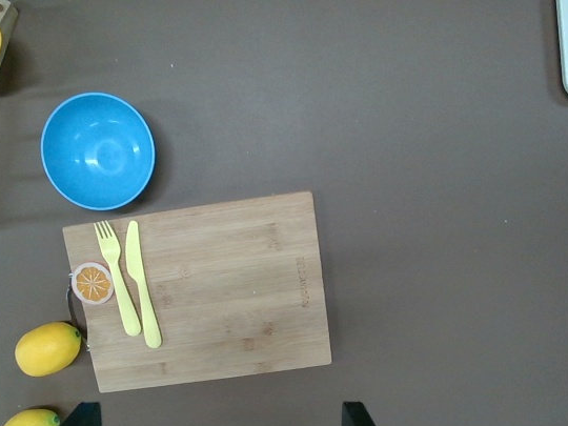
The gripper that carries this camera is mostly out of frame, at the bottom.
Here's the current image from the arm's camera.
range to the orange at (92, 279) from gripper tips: 0.43m
